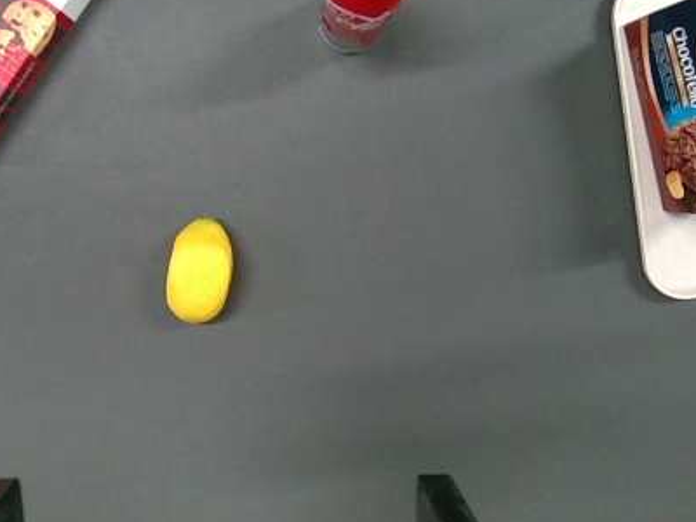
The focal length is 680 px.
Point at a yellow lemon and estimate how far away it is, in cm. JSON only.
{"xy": [202, 270], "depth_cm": 51.3}
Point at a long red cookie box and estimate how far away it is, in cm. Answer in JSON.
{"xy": [2, 2], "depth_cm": 50.0}
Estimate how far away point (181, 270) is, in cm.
51.5
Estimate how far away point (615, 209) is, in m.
0.554
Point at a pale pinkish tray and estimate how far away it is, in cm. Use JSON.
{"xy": [693, 270], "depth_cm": 55.6}
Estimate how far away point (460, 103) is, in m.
0.544
